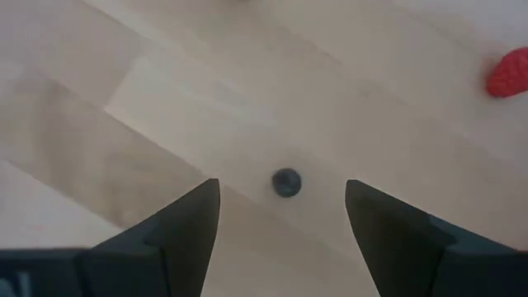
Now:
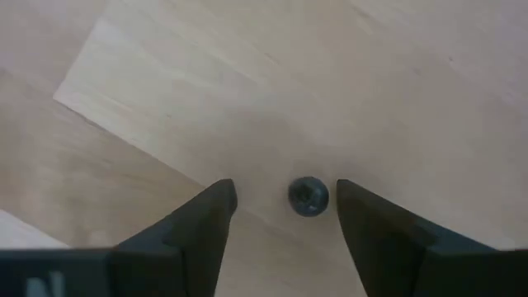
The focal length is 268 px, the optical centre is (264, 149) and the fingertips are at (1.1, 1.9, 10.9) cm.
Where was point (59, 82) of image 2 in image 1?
[108, 100]
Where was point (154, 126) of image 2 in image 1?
[178, 134]
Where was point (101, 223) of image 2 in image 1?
[132, 204]
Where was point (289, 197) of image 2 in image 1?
[272, 183]
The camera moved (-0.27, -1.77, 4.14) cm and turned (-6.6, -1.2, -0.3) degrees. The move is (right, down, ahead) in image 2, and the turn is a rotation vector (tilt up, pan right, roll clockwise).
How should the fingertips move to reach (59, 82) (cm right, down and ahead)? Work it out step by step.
In image 1: (108, 100)
Lens distortion: small
Without the rotation = (108, 100) rotated by (6.6, 1.2, 0.3) degrees = (111, 67)
Parallax in x = 111 − 59 = 52 px
Pixels from centre = 111 − 264 = -153 px
Depth = (focal length × move right − pixels from centre × move ahead) ÷ parallax = (268 × (-0.27) − (-153) × 4.14) ÷ 52 = (-72.36 − (-633.42)) ÷ 52 = 561.06 ÷ 52 = 10.8 cm
Right of the camera = (x − centre x) × depth ÷ focal length = (59 − 264) × 10.8 ÷ 268 = -8.3 cm
Down from the camera = (y − centre y) × depth ÷ focal length = (82 − 149) × 10.8 ÷ 268 = -2.7 cm
Offset = (right, down, depth) − fingertips = (-8.3, -2.7, 10.8) − (1.1, 1.9, 10.9) = (-9.4, -4.6, -0.1) cm
Would the fingertips close on that exact spot? no
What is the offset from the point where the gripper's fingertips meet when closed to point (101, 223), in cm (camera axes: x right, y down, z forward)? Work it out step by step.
In image 1: (132, 204)
Lens distortion: small
Without the rotation = (132, 204) rotated by (6.6, 1.2, 0.3) degrees = (141, 171)
Parallax in y = 171 − 223 = -52 px
Pixels from centre = 171 − 149 = 22 px
Depth = (focal length × move down − pixels from centre × move ahead) ÷ parallax = (268 × (-1.77) − 22 × 4.14) ÷ (-52) = (-474.36 − 91.08) ÷ (-52) = -565.44 ÷ (-52) = 10.9 cm
Right of the camera = (x − centre x) × depth ÷ focal length = (101 − 264) × 10.9 ÷ 268 = -6.6 cm
Down from the camera = (y − centre y) × depth ÷ focal length = (223 − 149) × 10.9 ÷ 268 = 3.0 cm
Offset = (right, down, depth) − fingertips = (-6.6, 3.0, 10.9) − (1.1, 1.9, 10.9) = (-7.7, 1.1, 0.0) cm
Would the fingertips close on that exact spot? no
